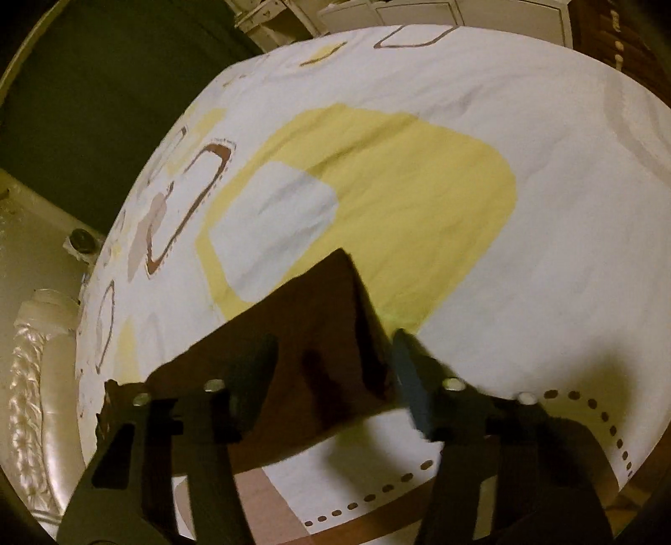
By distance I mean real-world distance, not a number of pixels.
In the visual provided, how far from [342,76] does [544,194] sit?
0.846 ft

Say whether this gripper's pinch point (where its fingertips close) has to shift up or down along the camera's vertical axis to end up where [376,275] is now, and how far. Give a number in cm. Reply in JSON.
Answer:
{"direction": "up", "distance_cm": 3.4}

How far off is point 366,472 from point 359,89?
0.296 metres

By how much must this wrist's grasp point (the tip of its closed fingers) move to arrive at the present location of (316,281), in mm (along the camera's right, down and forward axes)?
(-12, -31, 16)

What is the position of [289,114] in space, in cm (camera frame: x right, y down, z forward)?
(-5.5, -18.3, 25.7)

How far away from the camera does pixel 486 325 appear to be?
9.1 cm

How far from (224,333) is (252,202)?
4.53 inches

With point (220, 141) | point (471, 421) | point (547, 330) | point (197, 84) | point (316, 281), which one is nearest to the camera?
point (471, 421)

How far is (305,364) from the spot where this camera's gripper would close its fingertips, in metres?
0.023

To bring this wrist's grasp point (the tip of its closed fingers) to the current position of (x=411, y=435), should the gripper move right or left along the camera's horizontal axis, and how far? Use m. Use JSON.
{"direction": "right", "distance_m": 0.031}

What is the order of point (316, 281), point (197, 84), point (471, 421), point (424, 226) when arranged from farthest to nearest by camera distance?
point (197, 84) → point (316, 281) → point (424, 226) → point (471, 421)

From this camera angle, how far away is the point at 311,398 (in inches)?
4.93

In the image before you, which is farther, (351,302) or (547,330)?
(351,302)

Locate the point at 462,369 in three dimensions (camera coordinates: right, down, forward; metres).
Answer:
(0.051, 0.039, 0.089)

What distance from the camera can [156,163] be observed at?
2.434ft

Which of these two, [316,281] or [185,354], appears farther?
[185,354]

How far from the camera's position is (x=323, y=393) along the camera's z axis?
0.123 metres

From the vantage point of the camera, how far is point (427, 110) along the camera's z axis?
0.152m

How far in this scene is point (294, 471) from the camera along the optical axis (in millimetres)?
107

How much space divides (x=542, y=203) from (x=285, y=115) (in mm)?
278

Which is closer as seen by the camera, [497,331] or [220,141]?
[497,331]

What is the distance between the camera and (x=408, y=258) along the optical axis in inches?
4.73

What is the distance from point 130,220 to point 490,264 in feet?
2.989

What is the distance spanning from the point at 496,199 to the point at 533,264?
3.8cm

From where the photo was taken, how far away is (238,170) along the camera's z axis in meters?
0.262

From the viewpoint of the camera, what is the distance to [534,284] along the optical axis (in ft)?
0.278

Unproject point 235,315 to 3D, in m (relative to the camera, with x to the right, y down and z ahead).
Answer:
(-0.073, 0.031, 0.173)
